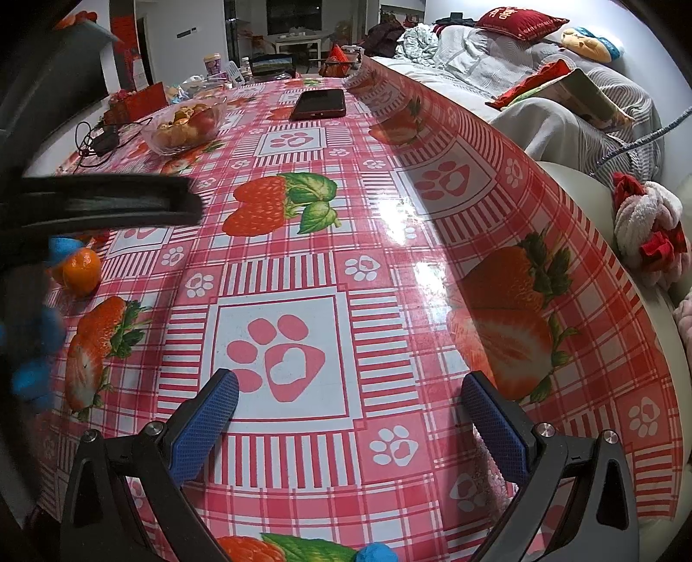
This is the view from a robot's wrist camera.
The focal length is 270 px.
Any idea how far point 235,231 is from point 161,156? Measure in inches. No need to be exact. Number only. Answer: 10
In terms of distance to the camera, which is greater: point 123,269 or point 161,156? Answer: point 161,156
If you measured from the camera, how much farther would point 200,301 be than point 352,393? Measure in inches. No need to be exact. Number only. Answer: 1
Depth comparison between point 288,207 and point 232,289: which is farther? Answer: point 288,207
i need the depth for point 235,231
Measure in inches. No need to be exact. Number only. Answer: 7
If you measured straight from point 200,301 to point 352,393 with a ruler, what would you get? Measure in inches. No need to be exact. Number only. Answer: 4
